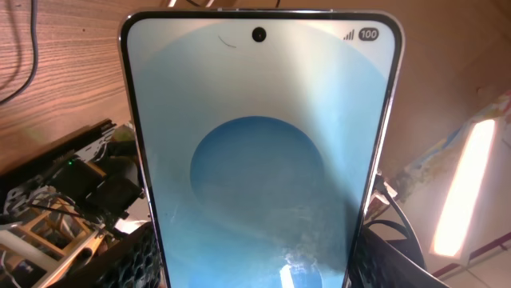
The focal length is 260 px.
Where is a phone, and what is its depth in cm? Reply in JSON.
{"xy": [259, 86], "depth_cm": 6.9}
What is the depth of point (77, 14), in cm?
29.2
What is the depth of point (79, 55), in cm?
34.2
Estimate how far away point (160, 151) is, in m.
0.077
